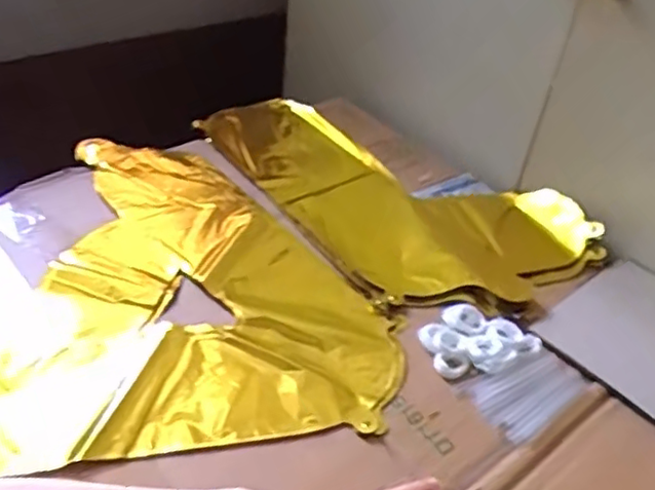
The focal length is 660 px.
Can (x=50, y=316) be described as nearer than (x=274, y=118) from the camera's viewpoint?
Yes

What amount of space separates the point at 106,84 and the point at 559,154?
0.46 m

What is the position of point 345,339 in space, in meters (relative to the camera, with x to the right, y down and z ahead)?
(0.014, 0.075, 0.528)

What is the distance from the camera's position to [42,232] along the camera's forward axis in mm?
604

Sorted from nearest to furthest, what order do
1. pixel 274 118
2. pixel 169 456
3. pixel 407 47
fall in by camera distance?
pixel 169 456
pixel 274 118
pixel 407 47

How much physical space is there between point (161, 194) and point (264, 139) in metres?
0.20

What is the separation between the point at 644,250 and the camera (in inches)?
25.03

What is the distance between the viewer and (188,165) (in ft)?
2.35

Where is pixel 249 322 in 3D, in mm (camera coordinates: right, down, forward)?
(-63, 62, 535)

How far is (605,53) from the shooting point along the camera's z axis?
611 millimetres

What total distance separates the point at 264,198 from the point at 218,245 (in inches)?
3.62

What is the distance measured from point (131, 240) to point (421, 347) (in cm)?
27.0

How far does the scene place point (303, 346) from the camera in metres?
0.51

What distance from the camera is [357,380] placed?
1.630 ft

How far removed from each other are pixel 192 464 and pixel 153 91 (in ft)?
1.39

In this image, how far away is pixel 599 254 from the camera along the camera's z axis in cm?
65.1

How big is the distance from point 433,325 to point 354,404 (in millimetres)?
106

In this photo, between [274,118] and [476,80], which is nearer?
[274,118]

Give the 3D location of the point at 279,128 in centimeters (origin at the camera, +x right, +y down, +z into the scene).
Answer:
(-6.0, -14.6, 83.2)

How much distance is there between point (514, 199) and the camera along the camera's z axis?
2.389 ft

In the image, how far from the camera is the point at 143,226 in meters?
0.60

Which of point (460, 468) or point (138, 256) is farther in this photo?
point (138, 256)

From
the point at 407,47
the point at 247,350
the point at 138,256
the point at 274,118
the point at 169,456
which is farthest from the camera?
the point at 407,47
